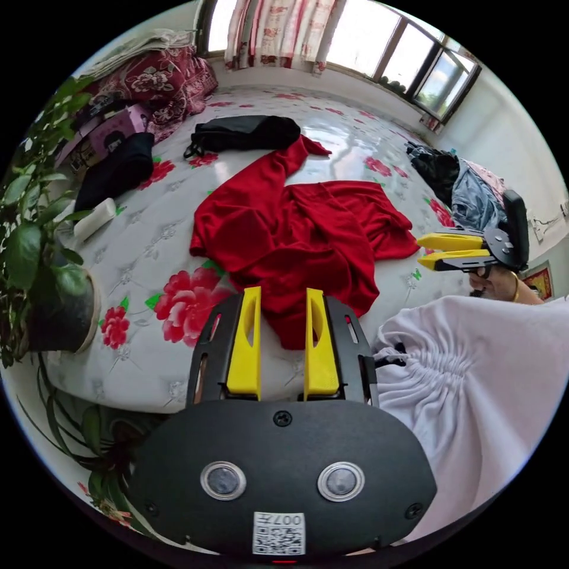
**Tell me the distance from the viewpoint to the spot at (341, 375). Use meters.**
0.065 meters.

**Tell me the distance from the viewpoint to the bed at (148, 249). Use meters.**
0.229 meters.

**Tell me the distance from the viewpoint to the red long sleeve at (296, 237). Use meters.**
0.263 meters.

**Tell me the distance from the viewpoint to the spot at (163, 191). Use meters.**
0.270 meters.

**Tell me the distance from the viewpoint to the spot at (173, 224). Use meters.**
0.250 meters.

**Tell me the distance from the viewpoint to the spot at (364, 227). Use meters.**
0.308 meters.

